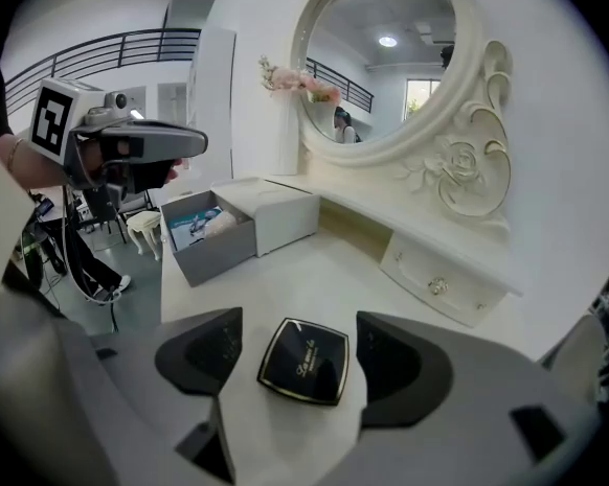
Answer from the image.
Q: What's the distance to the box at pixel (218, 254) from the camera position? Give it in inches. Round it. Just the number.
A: 8
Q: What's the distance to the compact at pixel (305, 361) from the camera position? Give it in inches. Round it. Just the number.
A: 4
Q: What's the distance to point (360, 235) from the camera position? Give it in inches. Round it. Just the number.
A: 13
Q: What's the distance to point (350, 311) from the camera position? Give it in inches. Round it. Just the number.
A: 7
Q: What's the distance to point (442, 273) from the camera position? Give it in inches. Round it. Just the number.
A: 6
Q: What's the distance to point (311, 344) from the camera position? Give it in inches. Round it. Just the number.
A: 5
